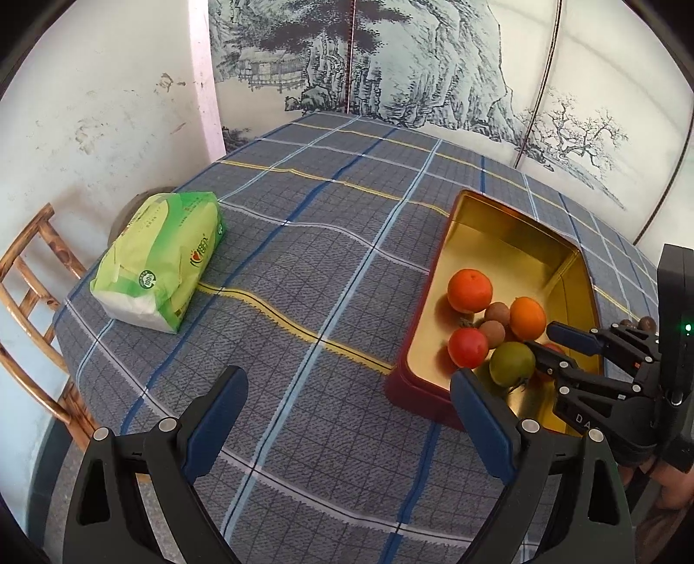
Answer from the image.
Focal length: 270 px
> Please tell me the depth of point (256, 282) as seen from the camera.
204 mm
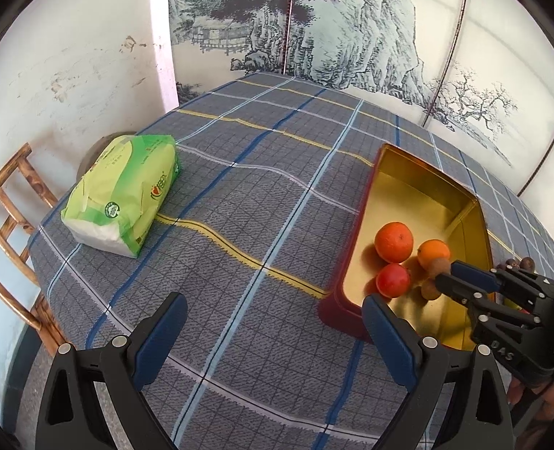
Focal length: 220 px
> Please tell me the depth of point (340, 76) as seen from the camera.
561 mm
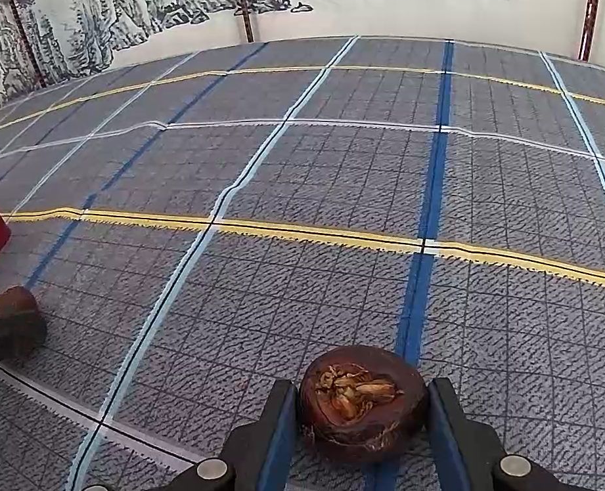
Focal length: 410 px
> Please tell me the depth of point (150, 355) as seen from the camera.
149 mm
